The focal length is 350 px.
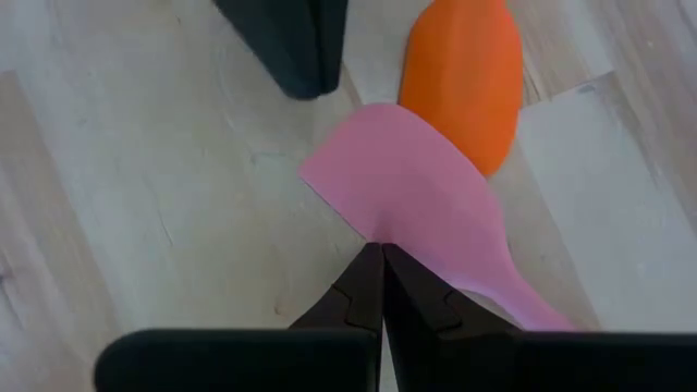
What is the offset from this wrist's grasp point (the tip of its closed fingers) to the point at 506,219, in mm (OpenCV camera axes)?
(41, -11, 5)

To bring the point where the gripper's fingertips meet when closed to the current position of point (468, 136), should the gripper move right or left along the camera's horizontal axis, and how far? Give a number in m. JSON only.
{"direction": "right", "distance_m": 0.027}

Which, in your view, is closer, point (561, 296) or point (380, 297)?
point (380, 297)

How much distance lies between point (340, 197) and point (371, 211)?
0.034 ft

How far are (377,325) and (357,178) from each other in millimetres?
55

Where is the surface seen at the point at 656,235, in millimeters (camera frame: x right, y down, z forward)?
(102, 13, 116)

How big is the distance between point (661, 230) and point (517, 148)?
56 mm

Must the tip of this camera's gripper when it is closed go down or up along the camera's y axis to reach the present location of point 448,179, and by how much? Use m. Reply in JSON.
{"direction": "up", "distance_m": 0.024}

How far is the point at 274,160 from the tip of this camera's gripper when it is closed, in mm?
45

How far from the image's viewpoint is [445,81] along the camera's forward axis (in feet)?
0.363

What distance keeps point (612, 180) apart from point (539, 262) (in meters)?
0.038

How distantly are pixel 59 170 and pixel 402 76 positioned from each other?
11.1 centimetres

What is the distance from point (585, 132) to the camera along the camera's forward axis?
118 millimetres

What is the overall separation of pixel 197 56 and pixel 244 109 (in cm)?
2.3

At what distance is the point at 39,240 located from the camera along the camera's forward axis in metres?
0.105

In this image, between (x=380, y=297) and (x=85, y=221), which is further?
(x=85, y=221)

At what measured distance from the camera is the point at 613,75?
0.120 meters

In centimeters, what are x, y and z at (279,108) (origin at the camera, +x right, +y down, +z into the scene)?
(-2.2, -2.8, 11.3)

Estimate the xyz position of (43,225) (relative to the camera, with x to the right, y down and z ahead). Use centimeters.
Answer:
(-9.2, 0.9, 10.6)

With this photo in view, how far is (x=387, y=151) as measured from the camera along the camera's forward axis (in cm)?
10.7

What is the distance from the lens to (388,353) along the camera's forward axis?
0.353 ft

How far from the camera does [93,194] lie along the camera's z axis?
0.107 m

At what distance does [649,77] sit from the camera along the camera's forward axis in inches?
4.76

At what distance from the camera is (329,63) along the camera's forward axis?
0.268ft
